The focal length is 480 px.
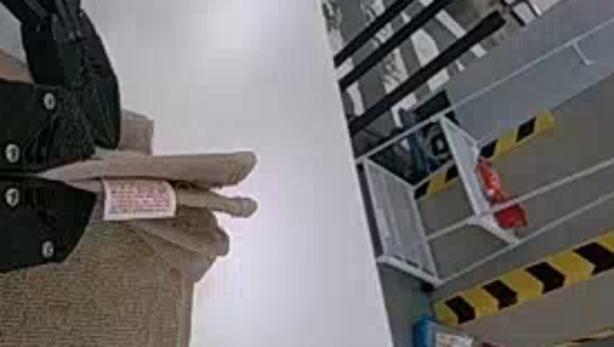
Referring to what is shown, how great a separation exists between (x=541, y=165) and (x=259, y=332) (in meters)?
2.065

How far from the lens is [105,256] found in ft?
0.933

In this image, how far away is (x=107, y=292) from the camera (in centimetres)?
27.6

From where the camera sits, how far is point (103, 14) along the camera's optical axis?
425 millimetres

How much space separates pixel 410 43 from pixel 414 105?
1.659m

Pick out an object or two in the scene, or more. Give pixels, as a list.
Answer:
- small white tag (139,201)

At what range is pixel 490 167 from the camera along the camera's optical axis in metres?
2.100

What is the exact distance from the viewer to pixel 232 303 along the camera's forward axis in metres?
0.368

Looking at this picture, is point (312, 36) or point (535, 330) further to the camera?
point (535, 330)

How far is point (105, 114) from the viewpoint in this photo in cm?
33.1

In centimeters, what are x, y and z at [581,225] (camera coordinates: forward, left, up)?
(191.7, -102.5, -19.6)

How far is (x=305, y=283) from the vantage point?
0.437 m

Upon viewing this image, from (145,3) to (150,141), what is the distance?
18.0 centimetres

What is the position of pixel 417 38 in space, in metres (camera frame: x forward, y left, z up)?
(4.768, -1.046, 1.299)

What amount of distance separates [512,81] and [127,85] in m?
2.237

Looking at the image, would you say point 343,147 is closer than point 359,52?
Yes

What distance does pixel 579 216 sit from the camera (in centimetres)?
192.3

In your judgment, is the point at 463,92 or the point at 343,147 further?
the point at 463,92
